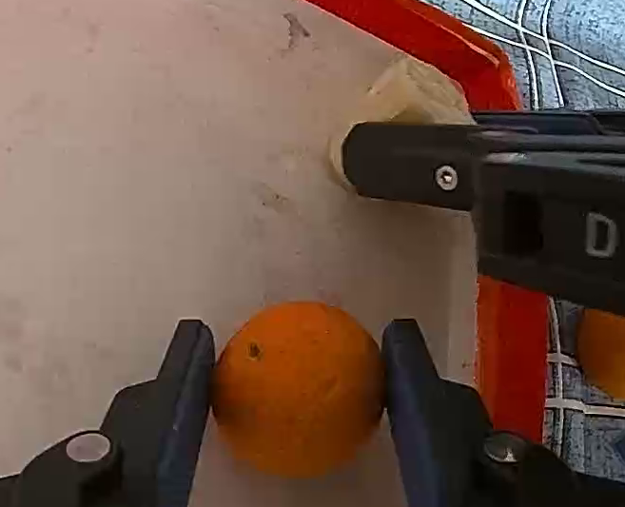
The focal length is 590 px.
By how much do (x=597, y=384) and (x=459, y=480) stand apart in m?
0.116

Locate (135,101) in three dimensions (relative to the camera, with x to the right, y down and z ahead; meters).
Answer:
(-0.048, -0.041, 0.150)

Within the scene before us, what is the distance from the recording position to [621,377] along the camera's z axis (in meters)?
0.160

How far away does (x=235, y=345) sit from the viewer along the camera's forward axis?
0.365 ft

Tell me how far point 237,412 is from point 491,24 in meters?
0.205

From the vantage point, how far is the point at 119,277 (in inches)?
5.13

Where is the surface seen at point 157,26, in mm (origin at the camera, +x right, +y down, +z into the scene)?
(-47, -68, 163)

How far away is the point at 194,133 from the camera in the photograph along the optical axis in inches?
6.06

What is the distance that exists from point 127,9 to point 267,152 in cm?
6.3

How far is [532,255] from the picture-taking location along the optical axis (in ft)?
0.224

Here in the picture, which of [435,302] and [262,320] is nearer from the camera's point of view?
[262,320]

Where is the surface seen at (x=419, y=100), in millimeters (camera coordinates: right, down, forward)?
(27, -38, 144)

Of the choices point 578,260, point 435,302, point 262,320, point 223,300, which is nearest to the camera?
point 578,260

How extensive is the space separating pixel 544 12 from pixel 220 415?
240 millimetres

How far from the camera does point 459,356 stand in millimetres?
156

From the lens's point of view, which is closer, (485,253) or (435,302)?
(485,253)

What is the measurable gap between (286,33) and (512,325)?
116mm

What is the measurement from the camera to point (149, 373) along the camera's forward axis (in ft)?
0.409

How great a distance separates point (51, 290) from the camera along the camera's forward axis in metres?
0.122

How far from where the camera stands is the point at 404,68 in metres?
0.148

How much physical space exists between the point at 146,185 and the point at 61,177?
2.2 centimetres

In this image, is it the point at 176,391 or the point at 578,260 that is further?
the point at 176,391

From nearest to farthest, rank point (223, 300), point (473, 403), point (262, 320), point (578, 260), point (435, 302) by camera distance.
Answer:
point (578, 260) < point (473, 403) < point (262, 320) < point (223, 300) < point (435, 302)
